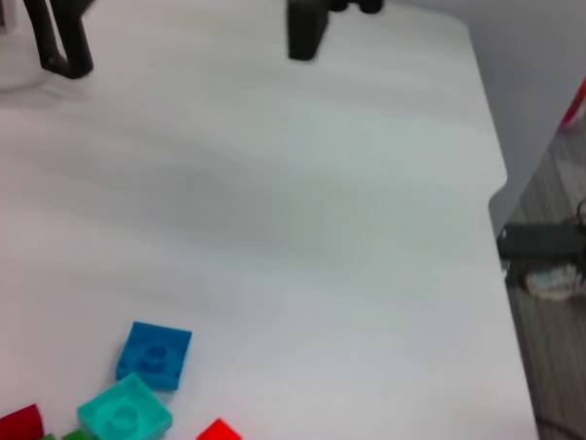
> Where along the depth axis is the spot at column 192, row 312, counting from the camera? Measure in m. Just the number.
0.340
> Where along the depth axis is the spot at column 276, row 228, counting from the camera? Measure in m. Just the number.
0.409
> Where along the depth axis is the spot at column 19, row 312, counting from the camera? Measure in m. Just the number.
0.320
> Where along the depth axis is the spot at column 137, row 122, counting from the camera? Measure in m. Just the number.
0.478
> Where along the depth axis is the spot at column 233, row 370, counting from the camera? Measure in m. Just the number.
0.316
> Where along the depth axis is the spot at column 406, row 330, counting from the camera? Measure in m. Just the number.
0.358
